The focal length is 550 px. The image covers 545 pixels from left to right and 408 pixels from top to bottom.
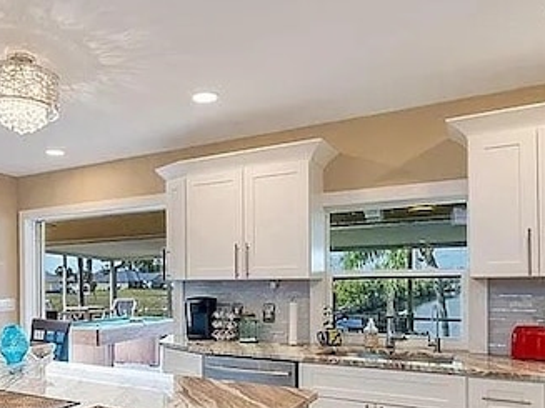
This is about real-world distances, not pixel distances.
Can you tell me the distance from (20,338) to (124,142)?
2075 mm

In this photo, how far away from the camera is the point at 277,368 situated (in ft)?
11.0

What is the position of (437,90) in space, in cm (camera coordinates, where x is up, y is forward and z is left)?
(65, 362, -94)

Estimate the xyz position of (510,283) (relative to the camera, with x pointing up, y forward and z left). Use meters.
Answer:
(-0.50, 3.57, -1.39)

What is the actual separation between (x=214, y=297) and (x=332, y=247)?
989 millimetres

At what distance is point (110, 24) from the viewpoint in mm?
2489

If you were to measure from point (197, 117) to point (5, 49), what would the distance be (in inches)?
59.9

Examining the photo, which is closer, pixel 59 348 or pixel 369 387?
pixel 369 387

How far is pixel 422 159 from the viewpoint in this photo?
385 centimetres

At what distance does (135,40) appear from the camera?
2.67 metres

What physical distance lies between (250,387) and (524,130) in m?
2.07

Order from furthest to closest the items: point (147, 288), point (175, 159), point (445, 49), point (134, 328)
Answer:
point (147, 288) > point (134, 328) > point (175, 159) > point (445, 49)

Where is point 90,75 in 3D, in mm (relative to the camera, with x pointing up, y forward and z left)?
(702, 3033, 1004)

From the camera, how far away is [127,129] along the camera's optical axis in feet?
13.4

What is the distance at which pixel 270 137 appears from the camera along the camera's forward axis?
4.34m

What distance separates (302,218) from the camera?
3797mm

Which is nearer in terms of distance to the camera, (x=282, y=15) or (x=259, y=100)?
(x=282, y=15)

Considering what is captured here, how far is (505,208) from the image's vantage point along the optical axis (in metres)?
3.33

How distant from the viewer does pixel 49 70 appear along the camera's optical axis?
280 centimetres

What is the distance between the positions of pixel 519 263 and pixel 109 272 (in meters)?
6.02

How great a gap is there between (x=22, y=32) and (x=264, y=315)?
2585 mm

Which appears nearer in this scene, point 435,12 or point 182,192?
point 435,12

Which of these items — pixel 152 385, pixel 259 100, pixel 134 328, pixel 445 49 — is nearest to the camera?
pixel 152 385
